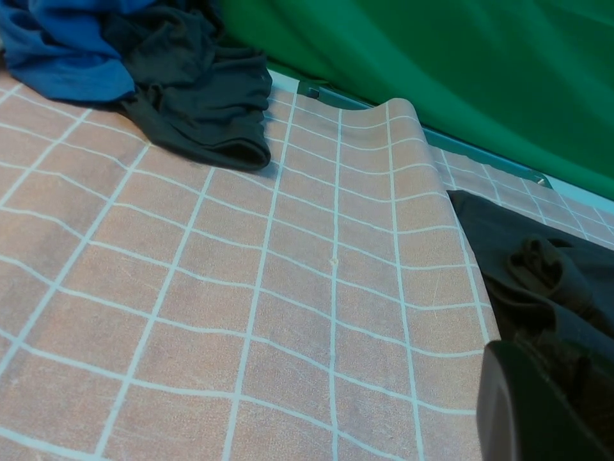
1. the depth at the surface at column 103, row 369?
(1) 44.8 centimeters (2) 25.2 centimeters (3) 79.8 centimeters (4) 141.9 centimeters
2
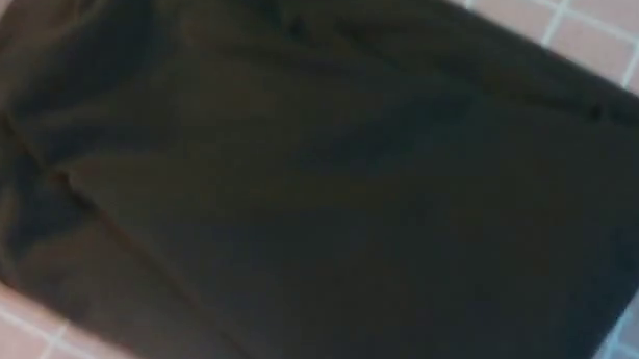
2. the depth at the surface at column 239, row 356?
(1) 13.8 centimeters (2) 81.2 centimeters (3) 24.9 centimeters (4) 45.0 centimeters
4
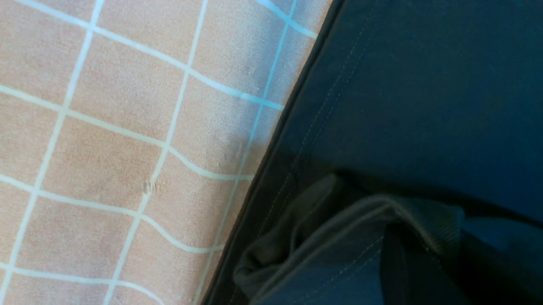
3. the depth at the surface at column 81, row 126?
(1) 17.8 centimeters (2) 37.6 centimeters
1
